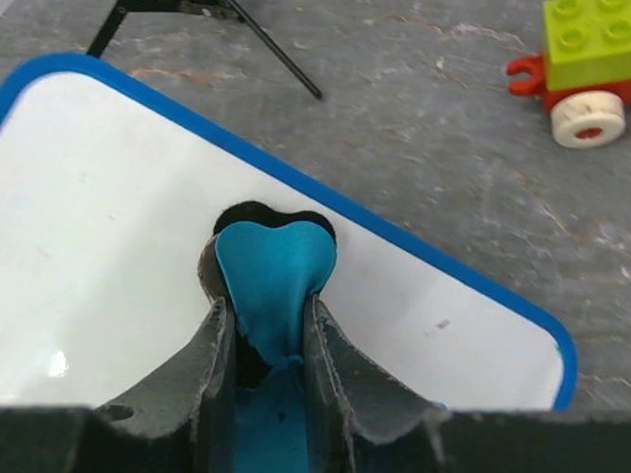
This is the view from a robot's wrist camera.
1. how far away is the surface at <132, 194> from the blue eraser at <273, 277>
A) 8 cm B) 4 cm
B
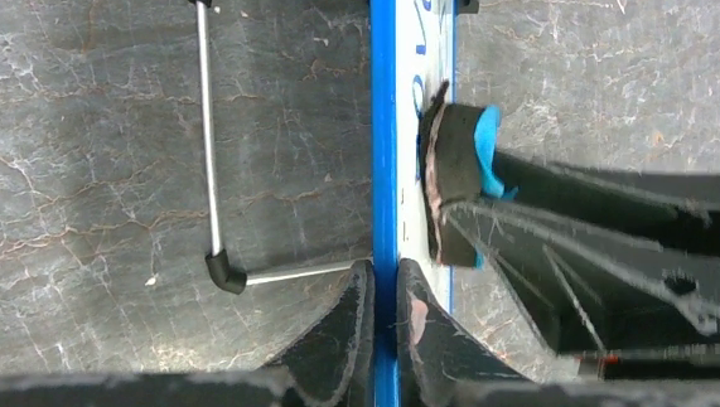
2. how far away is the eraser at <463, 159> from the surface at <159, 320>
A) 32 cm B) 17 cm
B
